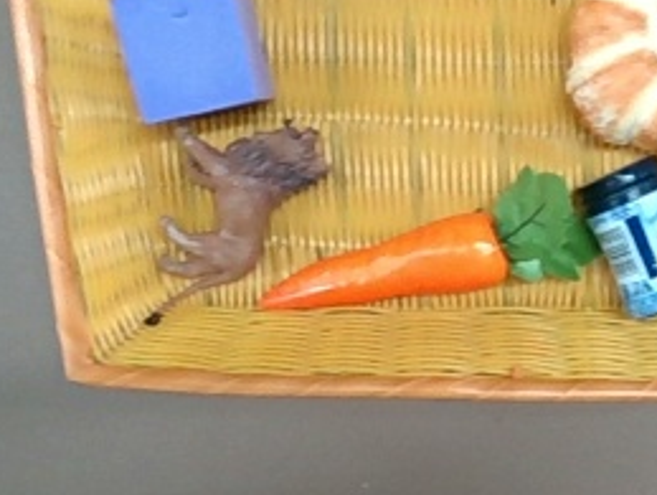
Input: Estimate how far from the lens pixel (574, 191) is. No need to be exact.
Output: 52 cm.
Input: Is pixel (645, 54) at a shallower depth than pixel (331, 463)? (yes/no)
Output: Yes.
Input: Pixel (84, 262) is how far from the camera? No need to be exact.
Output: 55 cm.
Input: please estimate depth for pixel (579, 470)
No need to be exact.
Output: 55 cm.
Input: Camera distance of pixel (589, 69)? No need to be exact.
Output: 50 cm.
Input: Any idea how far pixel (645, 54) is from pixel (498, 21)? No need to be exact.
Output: 9 cm.
